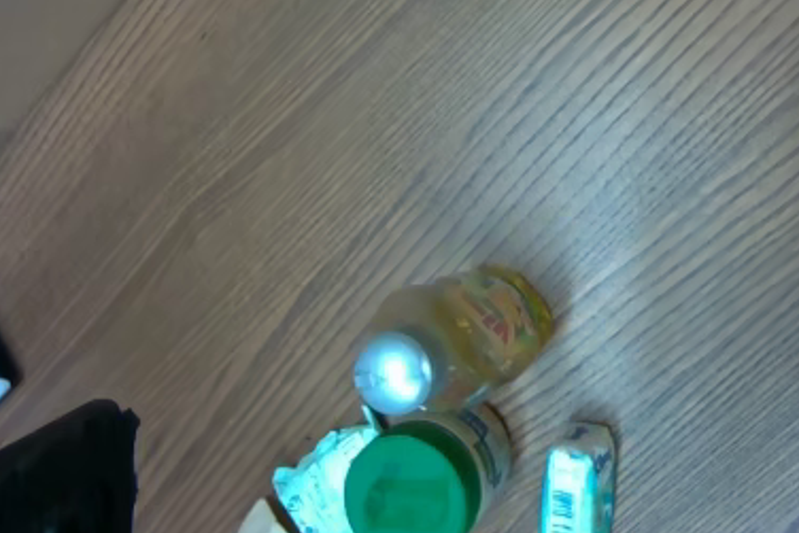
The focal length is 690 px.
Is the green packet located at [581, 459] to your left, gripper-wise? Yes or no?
No.
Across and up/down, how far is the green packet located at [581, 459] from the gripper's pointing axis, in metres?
The in-plane displacement from the gripper axis to the green packet located at [581, 459] amounts to 0.04 metres to the right and 0.19 metres down.
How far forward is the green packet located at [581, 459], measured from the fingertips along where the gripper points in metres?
The green packet located at [581, 459] is 0.18 metres ahead.
